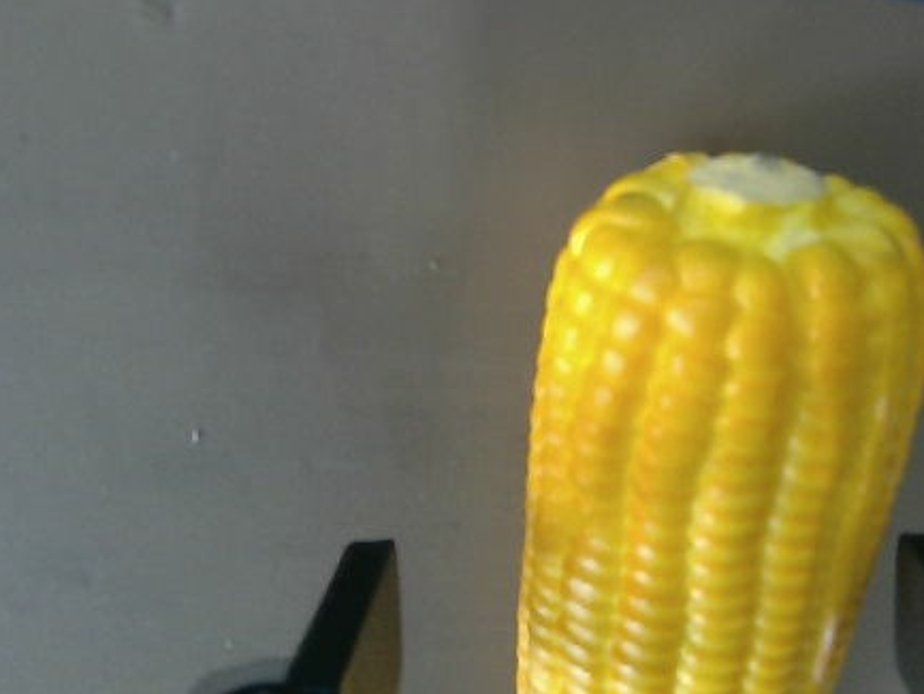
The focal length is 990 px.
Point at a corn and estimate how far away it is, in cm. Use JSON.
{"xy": [733, 372], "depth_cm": 11.1}
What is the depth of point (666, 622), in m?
0.123
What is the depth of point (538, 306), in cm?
15.6
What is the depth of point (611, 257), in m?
0.118
